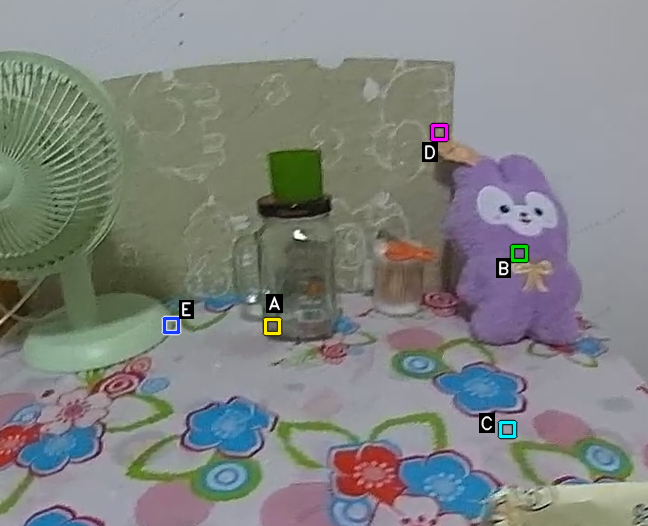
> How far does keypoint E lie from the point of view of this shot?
61.7 cm
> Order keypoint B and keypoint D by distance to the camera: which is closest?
keypoint B
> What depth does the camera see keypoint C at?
42.0 cm
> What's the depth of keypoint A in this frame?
57.1 cm
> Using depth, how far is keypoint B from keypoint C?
20.7 cm
